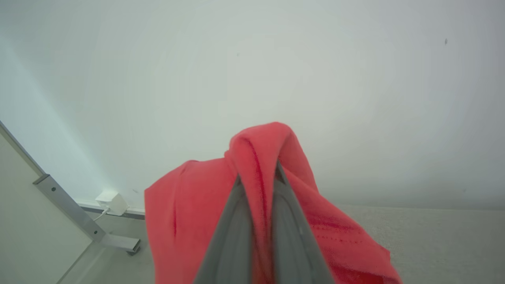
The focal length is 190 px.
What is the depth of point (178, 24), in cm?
38.9
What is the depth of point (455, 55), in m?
0.303
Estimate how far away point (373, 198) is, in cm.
48.7
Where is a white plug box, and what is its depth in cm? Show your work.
Position in the image: (109, 199)
Opposite edges: (103, 192), (122, 213)
Apparent size = √((122 - 103)² + (213 - 192)²) = 28 px
Actual size ≈ 12.5 cm
Distance = focal length × actual size / apparent size = 190 × 12.5 / 28 = 84.8 cm
